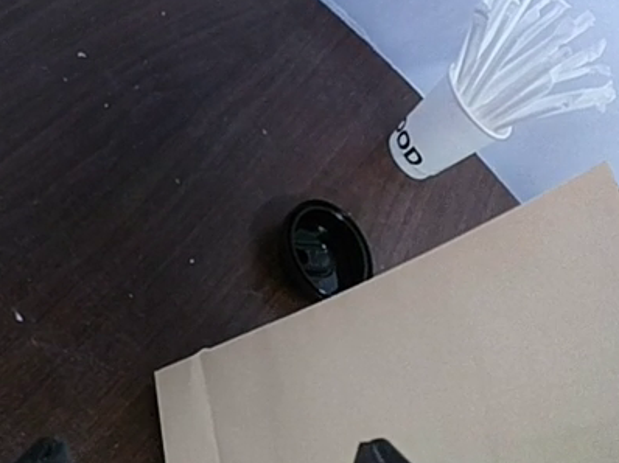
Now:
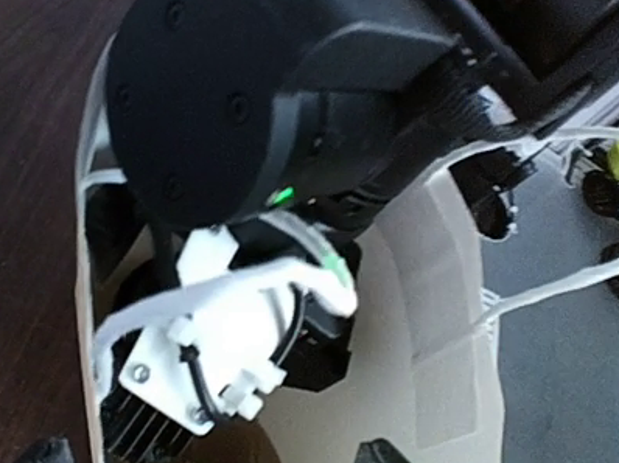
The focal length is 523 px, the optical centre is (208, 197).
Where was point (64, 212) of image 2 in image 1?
[214, 256]
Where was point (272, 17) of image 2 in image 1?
moved
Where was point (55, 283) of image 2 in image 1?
[184, 338]
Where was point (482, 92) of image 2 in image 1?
moved
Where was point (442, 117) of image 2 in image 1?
moved
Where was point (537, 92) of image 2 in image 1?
moved
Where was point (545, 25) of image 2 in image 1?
moved
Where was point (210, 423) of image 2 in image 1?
moved
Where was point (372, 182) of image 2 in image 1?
moved
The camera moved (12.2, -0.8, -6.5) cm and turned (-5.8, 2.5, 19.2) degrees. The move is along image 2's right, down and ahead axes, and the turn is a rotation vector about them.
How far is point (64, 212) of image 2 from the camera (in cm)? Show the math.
In image 1: (214, 256)
Lens distortion: small
Corrected for the turn = (214, 256) rotated by (5.8, -2.5, -19.2) degrees = (202, 202)
Parallax in x = 202 - 64 = 138 px
Pixels from centre = 202 - 208 = -6 px
Depth = (focal length × move right - pixels from centre × move ahead) / parallax = (523 × 12.2 - (-6) × (-6.5)) / 138 = (6380.6 - 39) / 138 = 6341.6 / 138 = 46.0 cm
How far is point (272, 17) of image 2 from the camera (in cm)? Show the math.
In image 1: it moved, so can't triangulate
Depth by eye ≈ 8.9 cm
